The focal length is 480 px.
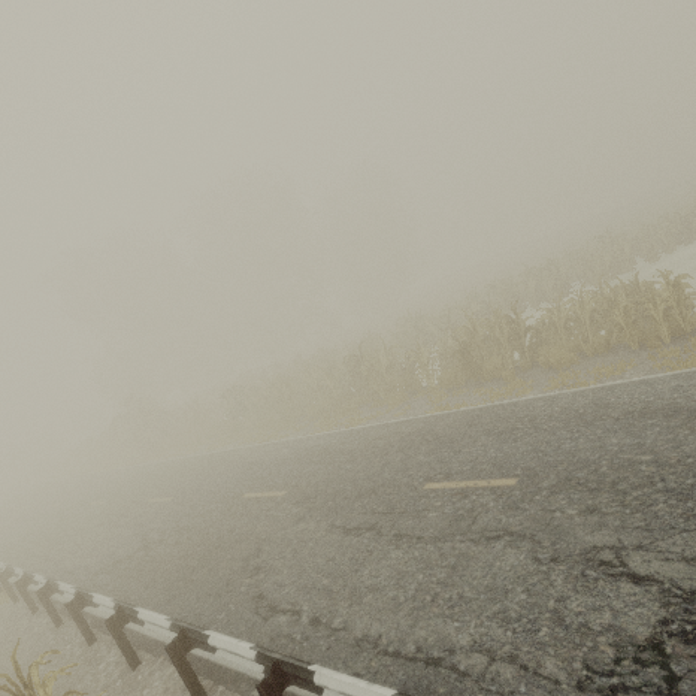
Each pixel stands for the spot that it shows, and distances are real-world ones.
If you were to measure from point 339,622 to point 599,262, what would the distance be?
19.2 m

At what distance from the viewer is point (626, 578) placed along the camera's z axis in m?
4.36

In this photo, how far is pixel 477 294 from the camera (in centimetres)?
2378

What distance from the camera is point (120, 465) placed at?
1139 inches

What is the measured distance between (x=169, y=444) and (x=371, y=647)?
2412 centimetres

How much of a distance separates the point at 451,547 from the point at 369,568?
1241 millimetres

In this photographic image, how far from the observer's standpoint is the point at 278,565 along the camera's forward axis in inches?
314

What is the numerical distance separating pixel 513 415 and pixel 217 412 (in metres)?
25.2

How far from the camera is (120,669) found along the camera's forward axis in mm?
7613

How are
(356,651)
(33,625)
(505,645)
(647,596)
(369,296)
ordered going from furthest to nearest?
1. (369,296)
2. (33,625)
3. (356,651)
4. (505,645)
5. (647,596)

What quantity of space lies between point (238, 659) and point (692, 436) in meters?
6.22

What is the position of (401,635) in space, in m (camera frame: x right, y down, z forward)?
(0.60, 3.14, 5.17)

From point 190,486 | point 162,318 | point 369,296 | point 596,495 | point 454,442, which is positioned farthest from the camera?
point 369,296

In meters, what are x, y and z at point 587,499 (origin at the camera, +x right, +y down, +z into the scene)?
(3.03, 1.91, 5.73)

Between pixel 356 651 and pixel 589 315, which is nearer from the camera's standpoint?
pixel 356 651

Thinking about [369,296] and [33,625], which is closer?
[33,625]

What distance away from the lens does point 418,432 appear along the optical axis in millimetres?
11129

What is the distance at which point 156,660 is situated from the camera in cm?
734

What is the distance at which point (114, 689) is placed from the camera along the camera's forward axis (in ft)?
23.7

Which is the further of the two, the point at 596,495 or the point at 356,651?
the point at 596,495

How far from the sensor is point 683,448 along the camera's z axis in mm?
5785
